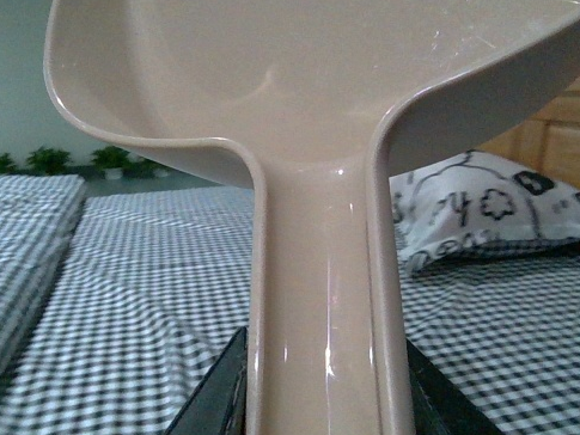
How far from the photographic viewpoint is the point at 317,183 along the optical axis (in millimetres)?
107

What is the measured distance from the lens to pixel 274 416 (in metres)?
0.078

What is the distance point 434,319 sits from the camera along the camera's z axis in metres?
0.738

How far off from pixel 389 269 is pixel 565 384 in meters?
0.621

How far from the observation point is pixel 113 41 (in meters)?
0.204

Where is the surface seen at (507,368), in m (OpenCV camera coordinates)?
(0.280, 0.195, 0.610)

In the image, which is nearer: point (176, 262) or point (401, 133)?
point (401, 133)

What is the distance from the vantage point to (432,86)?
9.8 centimetres

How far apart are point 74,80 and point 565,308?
32.31 inches

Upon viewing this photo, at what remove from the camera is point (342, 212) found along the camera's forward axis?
0.102 m

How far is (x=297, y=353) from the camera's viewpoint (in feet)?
0.279

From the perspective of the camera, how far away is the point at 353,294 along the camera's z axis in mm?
90

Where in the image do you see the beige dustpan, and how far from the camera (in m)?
(347, 59), 0.178 m

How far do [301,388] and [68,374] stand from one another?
59.0 cm

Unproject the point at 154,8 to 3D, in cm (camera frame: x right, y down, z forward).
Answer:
(-6.1, -9.3, 21.6)

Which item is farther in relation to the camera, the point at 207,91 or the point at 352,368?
the point at 207,91

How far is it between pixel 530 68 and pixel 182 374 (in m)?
0.568

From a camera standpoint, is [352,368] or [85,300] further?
[85,300]
